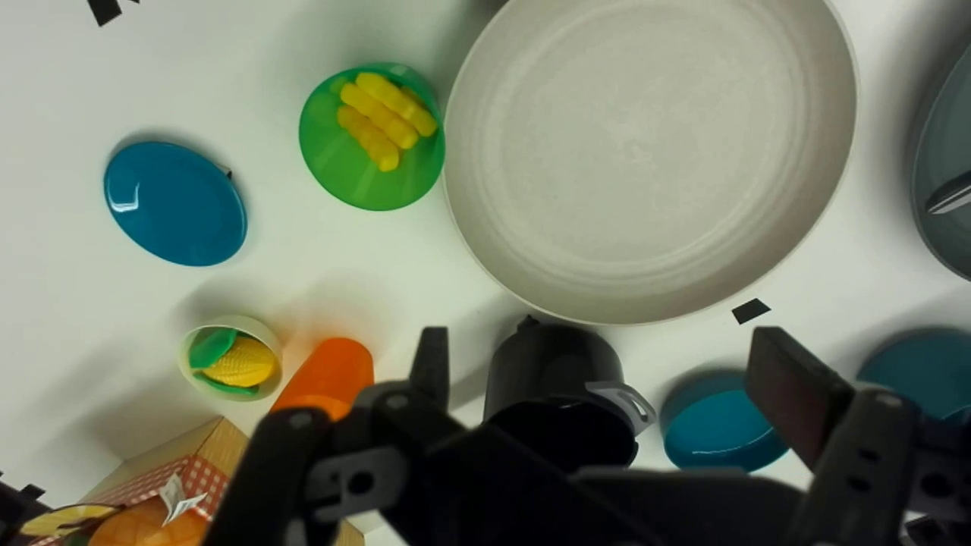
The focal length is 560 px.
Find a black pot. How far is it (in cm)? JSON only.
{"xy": [561, 403], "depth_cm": 37.7}
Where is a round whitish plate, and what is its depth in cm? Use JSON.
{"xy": [652, 116], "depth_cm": 35.8}
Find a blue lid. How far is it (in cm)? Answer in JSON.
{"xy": [173, 199], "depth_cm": 39.4}
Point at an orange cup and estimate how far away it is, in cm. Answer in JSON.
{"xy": [335, 374], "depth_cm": 42.3}
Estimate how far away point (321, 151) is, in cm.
31.5
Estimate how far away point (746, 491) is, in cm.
9.2
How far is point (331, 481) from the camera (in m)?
0.11
